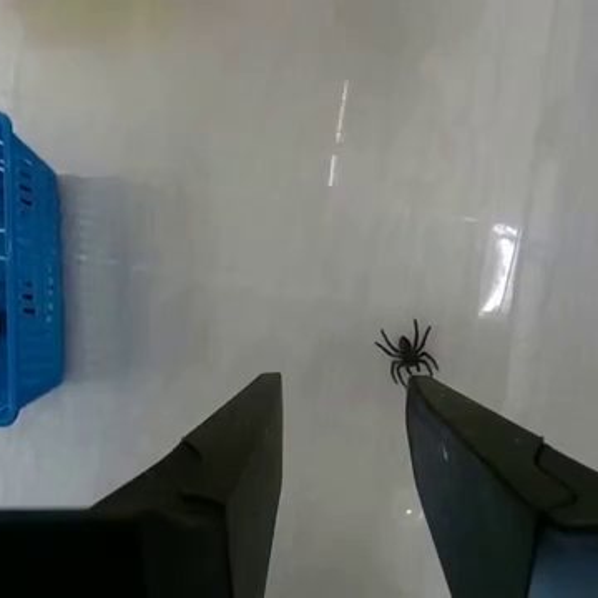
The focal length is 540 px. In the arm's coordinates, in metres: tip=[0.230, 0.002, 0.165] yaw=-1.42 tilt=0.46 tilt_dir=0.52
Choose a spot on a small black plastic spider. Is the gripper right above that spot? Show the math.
Small black plastic spider: at (409, 354)
Spot straight below the gripper: (376, 368)
Error right in the image ≈ 0.017 m
Error up in the image ≈ 0.007 m
Image right, in the arm's axes = (cos(yaw), sin(yaw)) = (cos(-1.42), sin(-1.42)) = (0.150, -0.989)
Image up, in the arm's axes = (-sin(yaw), cos(yaw)) = (0.989, 0.150)
Move = error right * image right + error up * image up = 0.017 * (0.150, -0.989) + 0.007 * (0.989, 0.150) = (0.009, -0.016) m
New position = tip + move = (0.230, 0.002) + (0.009, -0.016) = (0.239, -0.014) m
Length of the move = sqrt(0.009^2 + (-0.016)^2) = 0.018 m
Lined up (within 0.02 m)? 0.018 < 0.02, so yes
